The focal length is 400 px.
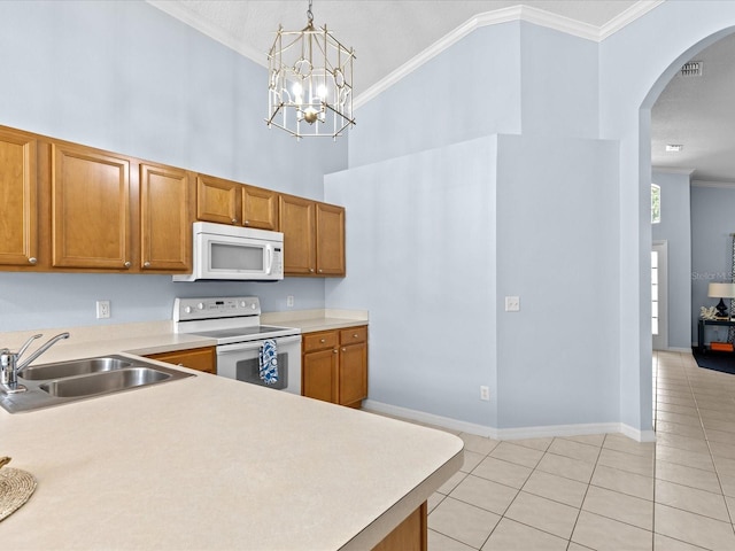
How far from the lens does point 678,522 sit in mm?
2072

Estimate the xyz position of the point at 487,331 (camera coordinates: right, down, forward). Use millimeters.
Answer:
(954, 443, 3219)

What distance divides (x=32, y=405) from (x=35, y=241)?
130 cm

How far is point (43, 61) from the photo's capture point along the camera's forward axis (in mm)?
2463

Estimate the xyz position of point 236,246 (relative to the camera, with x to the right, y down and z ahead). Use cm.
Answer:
(-102, -23, 314)

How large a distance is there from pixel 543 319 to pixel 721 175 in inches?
245

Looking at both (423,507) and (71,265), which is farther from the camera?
(71,265)

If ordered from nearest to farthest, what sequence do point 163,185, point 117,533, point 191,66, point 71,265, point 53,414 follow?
point 117,533
point 53,414
point 71,265
point 163,185
point 191,66

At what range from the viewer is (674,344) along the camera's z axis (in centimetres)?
682

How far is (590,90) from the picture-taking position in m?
3.53

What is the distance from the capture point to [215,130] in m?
3.40

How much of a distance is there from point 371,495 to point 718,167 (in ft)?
27.5

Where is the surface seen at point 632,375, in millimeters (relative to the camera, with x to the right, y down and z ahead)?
(2109, 801, 3227)

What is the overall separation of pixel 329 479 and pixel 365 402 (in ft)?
11.0

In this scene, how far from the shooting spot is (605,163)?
10.9 ft

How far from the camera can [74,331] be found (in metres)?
2.54

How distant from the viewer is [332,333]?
3.61 meters

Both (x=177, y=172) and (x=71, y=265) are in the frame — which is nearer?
(x=71, y=265)

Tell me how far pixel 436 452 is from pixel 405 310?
2819 mm

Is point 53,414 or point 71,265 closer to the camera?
point 53,414

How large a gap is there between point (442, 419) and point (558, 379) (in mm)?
1003

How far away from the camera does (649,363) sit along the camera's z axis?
3223mm

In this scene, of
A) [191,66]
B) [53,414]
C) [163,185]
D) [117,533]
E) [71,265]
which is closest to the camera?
[117,533]
